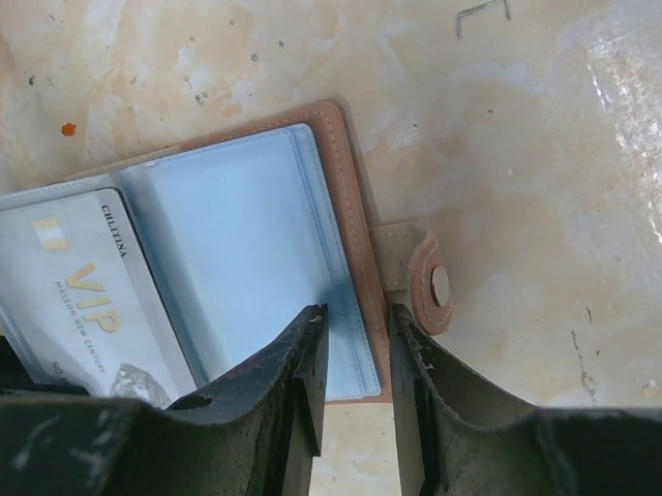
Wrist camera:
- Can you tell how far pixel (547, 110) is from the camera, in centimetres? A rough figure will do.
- 12 cm
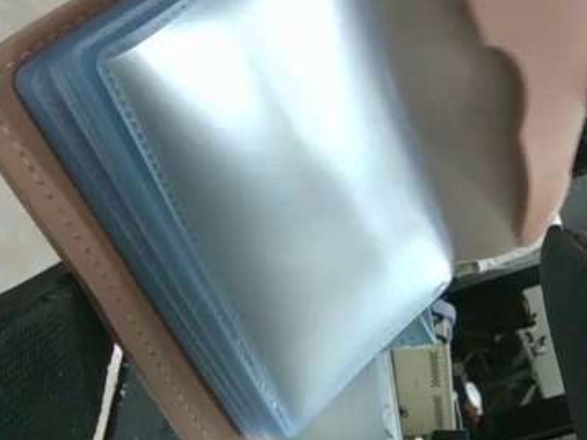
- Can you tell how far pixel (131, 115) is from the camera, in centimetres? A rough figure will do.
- 10 cm
